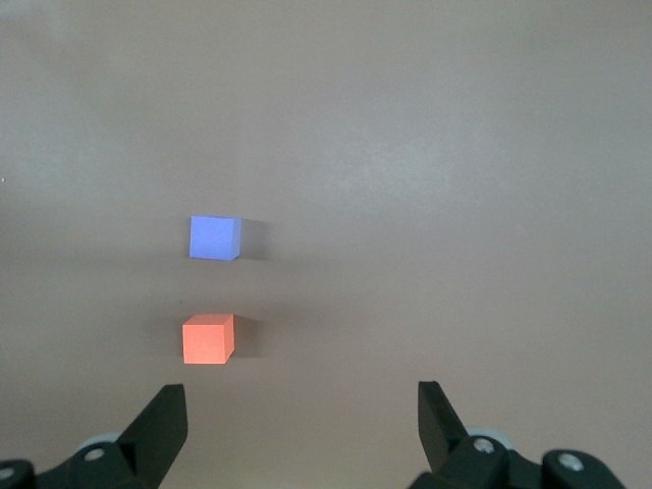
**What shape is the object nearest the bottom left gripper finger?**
A cube

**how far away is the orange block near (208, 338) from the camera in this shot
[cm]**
58 cm

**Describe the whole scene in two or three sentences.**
Two small, brightly coloured blocks, one blue and one orange-red, sit on a plain grey surface. Two black gripper fingers reach in from the bottom corners of the view.

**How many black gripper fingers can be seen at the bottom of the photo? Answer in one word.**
Two

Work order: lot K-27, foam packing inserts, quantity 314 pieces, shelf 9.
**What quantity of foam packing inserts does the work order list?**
The work order lists 314 pieces.

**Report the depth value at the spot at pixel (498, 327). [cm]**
64 cm

